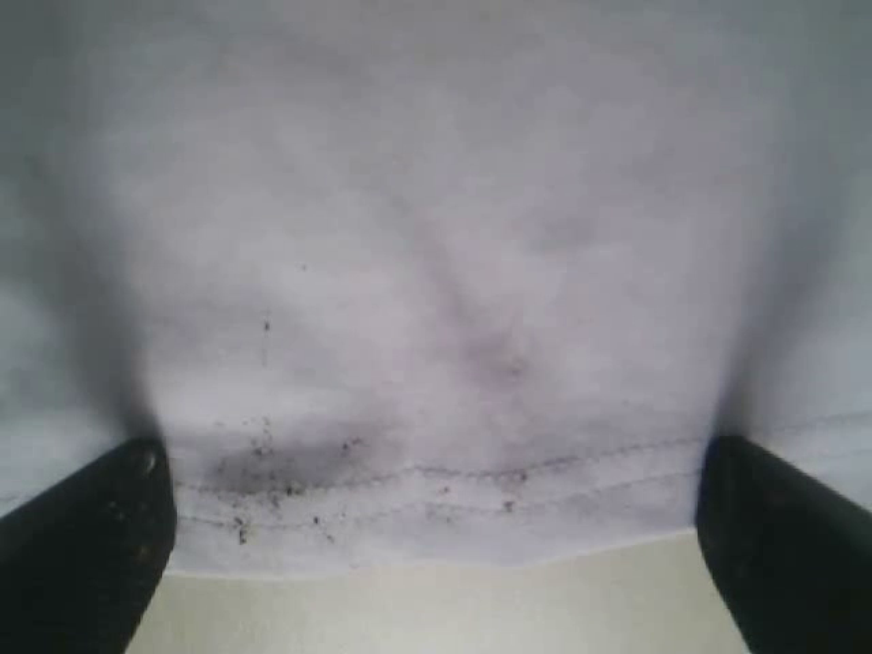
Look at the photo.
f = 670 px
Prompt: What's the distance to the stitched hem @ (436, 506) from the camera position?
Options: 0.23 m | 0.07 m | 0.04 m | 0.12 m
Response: 0.12 m

